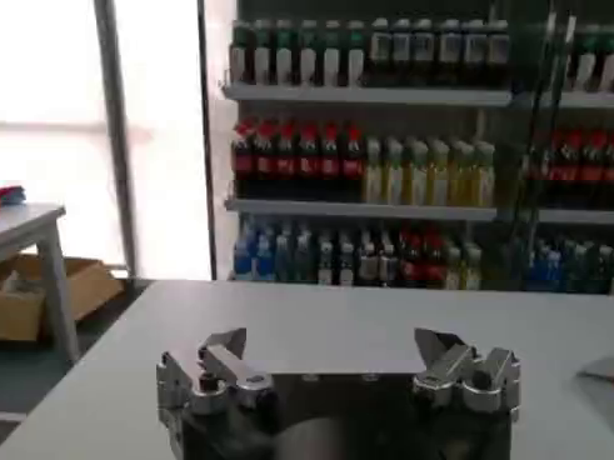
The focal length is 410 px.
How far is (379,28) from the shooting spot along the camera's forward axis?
1.240 m

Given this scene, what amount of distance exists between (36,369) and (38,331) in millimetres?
189

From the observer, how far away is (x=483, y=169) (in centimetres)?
129.9

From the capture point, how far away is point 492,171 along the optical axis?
1.295 m

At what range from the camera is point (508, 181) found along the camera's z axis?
1257 millimetres

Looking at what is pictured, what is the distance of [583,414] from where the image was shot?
1.242 ft

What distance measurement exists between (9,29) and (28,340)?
55.18 inches

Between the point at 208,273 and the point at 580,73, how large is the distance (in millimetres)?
1785

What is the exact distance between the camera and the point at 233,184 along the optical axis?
4.549 ft

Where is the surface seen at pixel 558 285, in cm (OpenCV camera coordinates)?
(83.6, 18.5, 136.0)

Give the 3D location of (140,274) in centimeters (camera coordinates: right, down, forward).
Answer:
(-88.9, 23.8, 220.1)

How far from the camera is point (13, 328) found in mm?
1721

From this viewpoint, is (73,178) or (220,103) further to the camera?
(73,178)

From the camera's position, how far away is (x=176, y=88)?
1.894 metres

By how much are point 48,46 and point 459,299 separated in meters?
2.132

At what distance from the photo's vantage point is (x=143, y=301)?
1.848 ft

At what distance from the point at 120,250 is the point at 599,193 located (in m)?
2.112

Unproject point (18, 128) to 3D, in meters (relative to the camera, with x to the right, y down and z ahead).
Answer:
(-1.419, -0.500, 2.019)

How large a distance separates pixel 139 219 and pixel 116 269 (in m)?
0.323

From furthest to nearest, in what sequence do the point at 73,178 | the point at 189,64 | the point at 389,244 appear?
1. the point at 73,178
2. the point at 189,64
3. the point at 389,244

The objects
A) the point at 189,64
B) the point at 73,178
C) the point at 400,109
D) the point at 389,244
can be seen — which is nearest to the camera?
the point at 389,244

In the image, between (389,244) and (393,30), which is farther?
(389,244)
